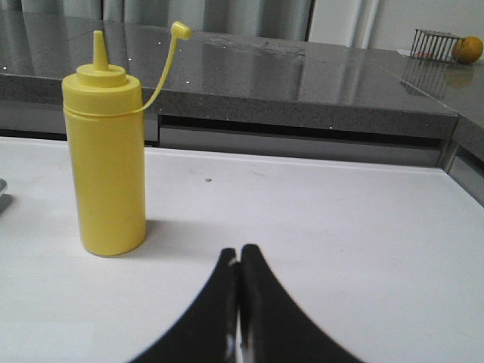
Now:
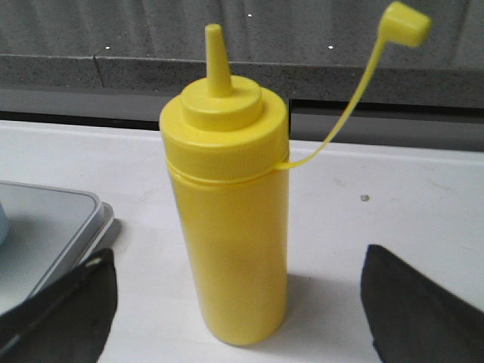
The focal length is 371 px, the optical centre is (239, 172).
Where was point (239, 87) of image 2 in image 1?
[113, 68]
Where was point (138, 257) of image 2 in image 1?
[28, 215]
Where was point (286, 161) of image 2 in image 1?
[139, 109]
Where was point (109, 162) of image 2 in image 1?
out of view
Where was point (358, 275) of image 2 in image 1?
[198, 218]
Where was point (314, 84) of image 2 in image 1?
[174, 104]
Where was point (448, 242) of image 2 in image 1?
[257, 201]
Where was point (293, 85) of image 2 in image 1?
[159, 103]
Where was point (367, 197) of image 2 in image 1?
[209, 179]
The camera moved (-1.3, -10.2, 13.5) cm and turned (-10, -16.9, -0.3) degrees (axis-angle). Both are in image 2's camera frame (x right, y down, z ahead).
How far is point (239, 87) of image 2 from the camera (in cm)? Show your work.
Match in image 1: (113, 68)
Lens distortion: small
Without the rotation = (113, 68) rotated by (10, 16.9, 0.3) degrees = (224, 1)
Shift in y = 1 - 87 = -86 px
Pixels from centre = 1 - 172 = -171 px
Depth = (focal length * move down - pixels from centre * move ahead) / shift = (371 * (-10.2) - (-171) * 13.5) / (-86) = (-3784.2 - (-2308.5)) / (-86) = -1475.7 / (-86) = 17.2 cm
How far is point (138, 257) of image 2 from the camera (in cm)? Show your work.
Match in image 1: (28, 215)
Lens distortion: small
Without the rotation = (28, 215) rotated by (10, 16.9, 0.3) degrees = (156, 148)
Shift in y = 148 - 257 = -109 px
Pixels from centre = 148 - 172 = -24 px
Depth = (focal length * move down - pixels from centre * move ahead) / shift = (371 * (-10.2) - (-24) * 13.5) / (-109) = (-3784.2 - (-324)) / (-109) = -3460.2 / (-109) = 31.7 cm
